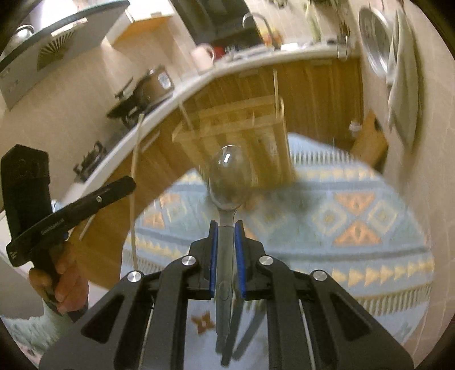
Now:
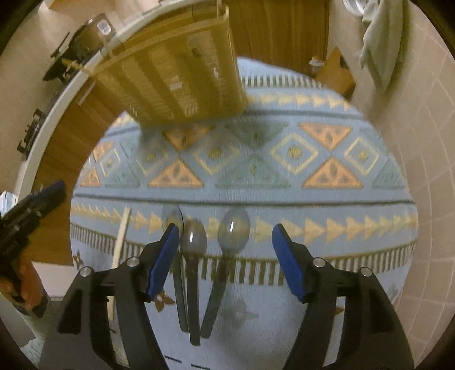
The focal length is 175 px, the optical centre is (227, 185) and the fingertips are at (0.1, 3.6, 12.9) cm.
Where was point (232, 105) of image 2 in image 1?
[284, 180]
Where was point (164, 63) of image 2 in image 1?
[237, 146]
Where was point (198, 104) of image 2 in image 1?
[258, 179]
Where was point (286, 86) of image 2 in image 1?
[326, 162]
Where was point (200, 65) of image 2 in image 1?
[263, 152]
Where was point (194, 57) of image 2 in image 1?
[259, 145]
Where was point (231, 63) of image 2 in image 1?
[285, 150]
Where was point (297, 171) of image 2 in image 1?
[330, 232]
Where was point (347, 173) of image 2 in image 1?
[369, 232]
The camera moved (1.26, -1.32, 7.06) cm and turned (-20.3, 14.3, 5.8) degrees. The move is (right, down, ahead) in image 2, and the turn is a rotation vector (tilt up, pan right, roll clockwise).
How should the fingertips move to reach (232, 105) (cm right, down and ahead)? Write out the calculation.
Match in image 1: (284, 180)
Lens distortion: small
Without the rotation = (284, 180) rotated by (20.3, -14.3, -5.8) degrees = (237, 112)
Disparity in y = 112 - 105 = 7 px, too small to triangulate
Depth ≈ 22.6 cm
Right of the camera ≈ 0.7 cm
Down from the camera ≈ -11.1 cm
Offset = (right, down, depth) - fingertips = (0.7, -11.1, 22.6) - (0.1, 3.6, 12.9) = (0.6, -14.7, 9.7) cm
Between the fingers? no
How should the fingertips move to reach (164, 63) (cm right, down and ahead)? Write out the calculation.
Match in image 1: (237, 146)
Lens distortion: too large to triangulate
Depth ≈ 14.8 cm
Right of the camera ≈ -6.9 cm
Down from the camera ≈ -13.3 cm
Offset = (right, down, depth) - fingertips = (-6.9, -13.3, 14.8) - (0.1, 3.6, 12.9) = (-7.0, -16.9, 1.9) cm
Between the fingers? no
